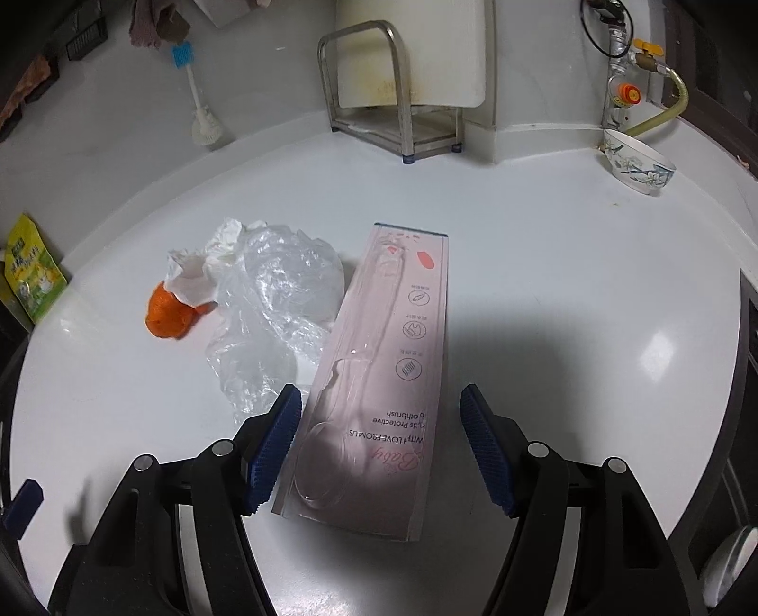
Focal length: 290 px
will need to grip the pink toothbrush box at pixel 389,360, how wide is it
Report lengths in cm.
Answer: 5.5cm.
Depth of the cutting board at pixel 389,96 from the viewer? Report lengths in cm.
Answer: 24.4cm.
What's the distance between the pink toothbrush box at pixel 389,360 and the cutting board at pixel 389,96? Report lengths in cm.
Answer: 28.4cm.
